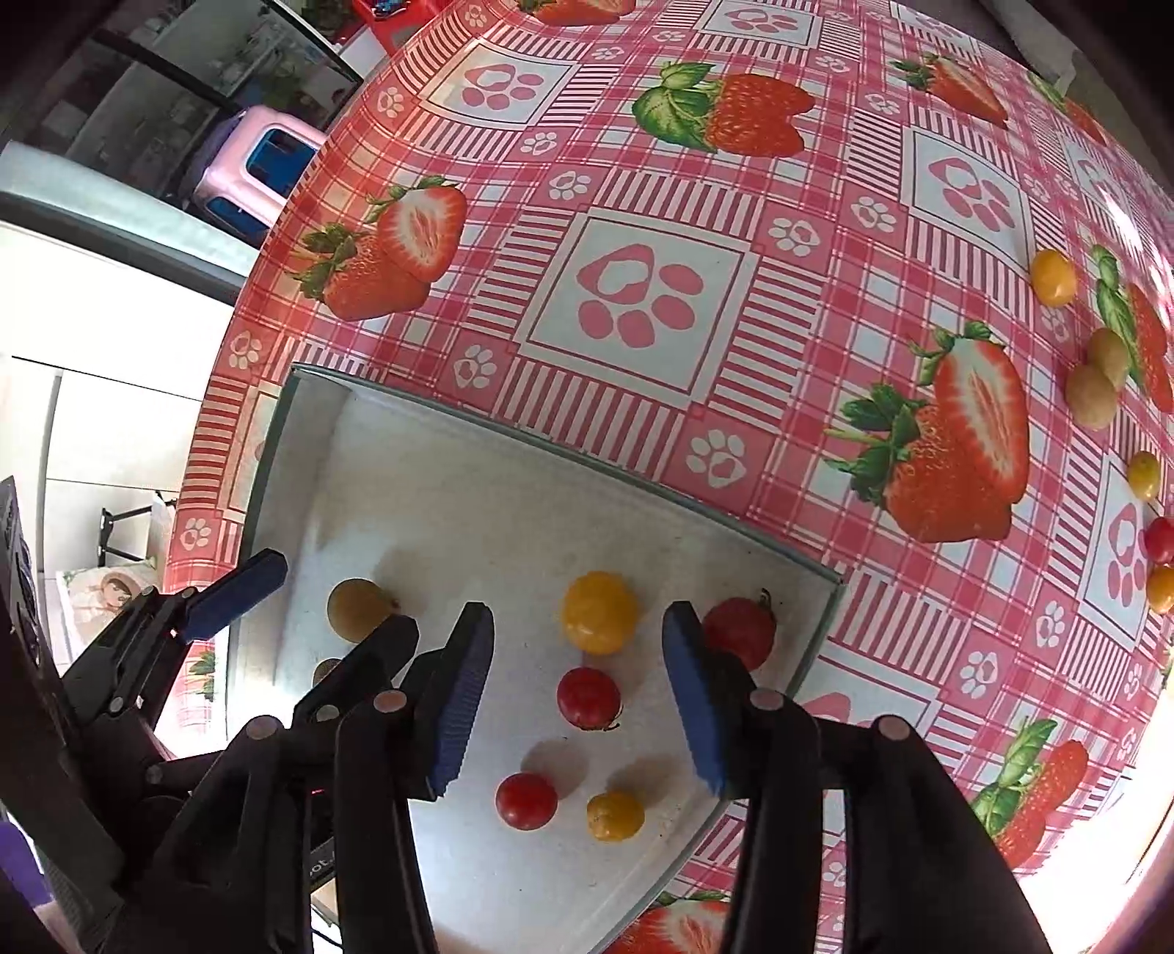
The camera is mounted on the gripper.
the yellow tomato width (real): 24 mm
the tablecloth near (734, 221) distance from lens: 140 mm
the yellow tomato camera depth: 128 mm
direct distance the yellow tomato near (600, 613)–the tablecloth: 149 mm
